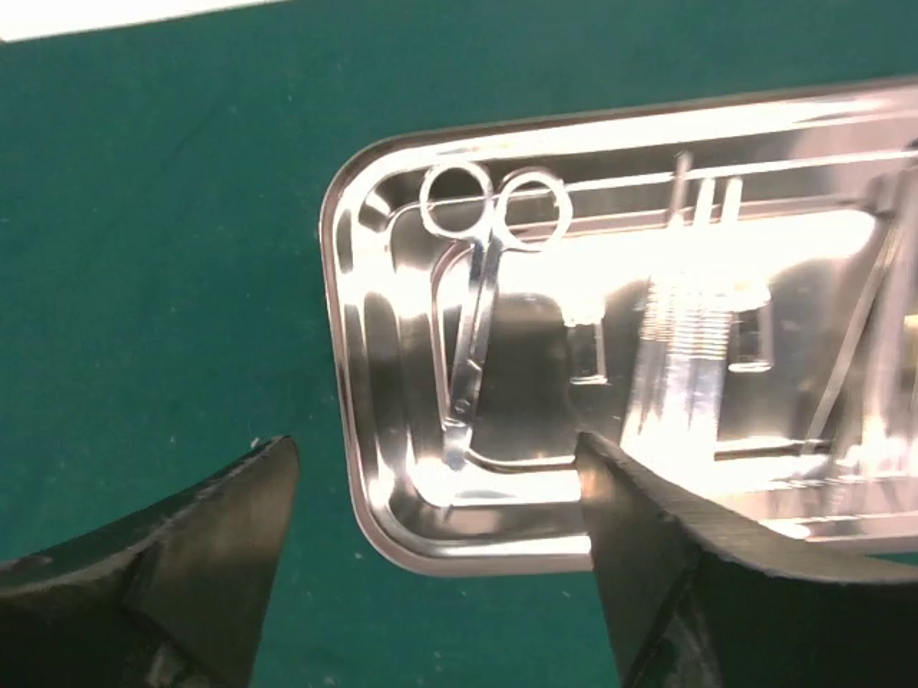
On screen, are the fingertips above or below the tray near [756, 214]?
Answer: In the image, the fingertips are below the tray near [756, 214].
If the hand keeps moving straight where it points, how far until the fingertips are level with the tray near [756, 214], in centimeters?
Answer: Around 9.0 cm to go.
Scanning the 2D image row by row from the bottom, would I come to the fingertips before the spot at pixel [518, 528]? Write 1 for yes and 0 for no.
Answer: 0.
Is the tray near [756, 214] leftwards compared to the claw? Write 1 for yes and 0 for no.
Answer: 0
